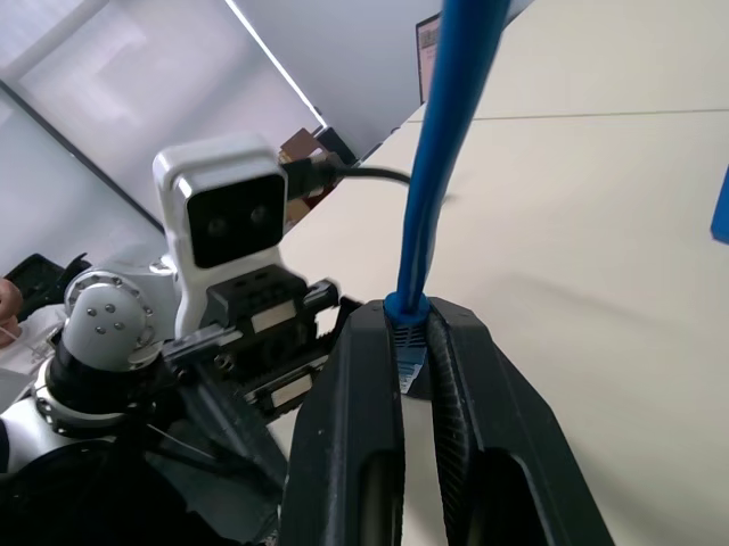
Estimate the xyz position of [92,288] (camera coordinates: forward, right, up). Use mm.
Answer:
(240, -143, -8)

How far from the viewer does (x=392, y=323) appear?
92 millimetres

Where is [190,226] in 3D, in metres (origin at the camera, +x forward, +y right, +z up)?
(0.163, -0.061, 0.017)

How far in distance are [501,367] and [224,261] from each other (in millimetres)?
137

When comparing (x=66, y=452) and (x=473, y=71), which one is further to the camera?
(x=66, y=452)

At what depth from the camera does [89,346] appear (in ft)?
0.831

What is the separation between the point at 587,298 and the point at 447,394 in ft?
0.680

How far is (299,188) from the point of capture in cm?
19.7

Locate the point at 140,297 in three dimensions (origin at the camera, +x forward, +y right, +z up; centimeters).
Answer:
(24.7, -12.0, -1.3)

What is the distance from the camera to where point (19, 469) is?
0.263 meters

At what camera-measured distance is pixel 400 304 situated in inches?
3.57

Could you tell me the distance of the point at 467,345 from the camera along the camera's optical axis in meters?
0.074

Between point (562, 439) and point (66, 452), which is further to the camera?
point (66, 452)

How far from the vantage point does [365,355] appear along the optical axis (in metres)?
0.072

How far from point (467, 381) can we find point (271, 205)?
131mm

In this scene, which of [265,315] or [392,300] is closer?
[392,300]

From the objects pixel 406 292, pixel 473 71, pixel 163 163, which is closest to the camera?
pixel 473 71

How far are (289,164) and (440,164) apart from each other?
138mm

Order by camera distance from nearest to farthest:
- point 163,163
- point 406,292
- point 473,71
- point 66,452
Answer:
1. point 473,71
2. point 406,292
3. point 163,163
4. point 66,452

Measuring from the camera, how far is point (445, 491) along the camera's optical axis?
0.070 metres

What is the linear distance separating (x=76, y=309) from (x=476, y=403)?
248 mm

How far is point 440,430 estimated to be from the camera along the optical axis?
7.3 centimetres

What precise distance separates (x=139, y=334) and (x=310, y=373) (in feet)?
0.391
